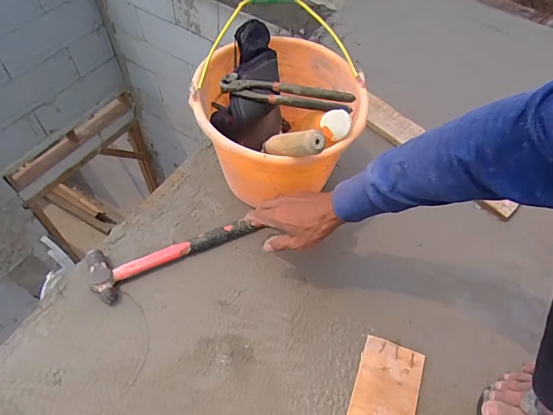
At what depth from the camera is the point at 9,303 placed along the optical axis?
2.36m

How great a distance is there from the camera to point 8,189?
2.11 m

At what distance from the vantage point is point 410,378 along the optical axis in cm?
60.1

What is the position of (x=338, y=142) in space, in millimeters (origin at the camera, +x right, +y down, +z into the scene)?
(93, -98, 609)

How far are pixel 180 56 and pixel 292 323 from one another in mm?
1663

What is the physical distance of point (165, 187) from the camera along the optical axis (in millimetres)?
800

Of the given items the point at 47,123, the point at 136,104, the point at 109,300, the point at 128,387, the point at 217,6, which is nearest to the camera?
the point at 128,387

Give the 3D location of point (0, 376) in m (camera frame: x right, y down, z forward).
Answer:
(-0.396, 0.243, 0.596)

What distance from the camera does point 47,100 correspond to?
2.03 m

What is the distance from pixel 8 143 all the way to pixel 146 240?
1.70 meters

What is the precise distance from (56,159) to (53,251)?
1758 mm

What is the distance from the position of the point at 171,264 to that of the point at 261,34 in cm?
42.3

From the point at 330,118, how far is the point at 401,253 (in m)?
0.32

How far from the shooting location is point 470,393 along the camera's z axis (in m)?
0.58

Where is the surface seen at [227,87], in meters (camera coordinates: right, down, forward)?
(-0.080, -0.195, 0.662)

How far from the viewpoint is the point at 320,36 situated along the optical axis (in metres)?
1.07

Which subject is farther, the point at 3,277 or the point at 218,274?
the point at 3,277

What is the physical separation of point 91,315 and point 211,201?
0.927ft

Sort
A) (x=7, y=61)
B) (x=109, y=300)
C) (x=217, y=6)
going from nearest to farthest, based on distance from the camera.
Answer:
(x=109, y=300) → (x=217, y=6) → (x=7, y=61)

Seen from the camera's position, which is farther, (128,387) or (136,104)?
(136,104)

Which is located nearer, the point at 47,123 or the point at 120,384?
the point at 120,384

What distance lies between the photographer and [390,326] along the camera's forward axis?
656mm

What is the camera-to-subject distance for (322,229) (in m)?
0.56
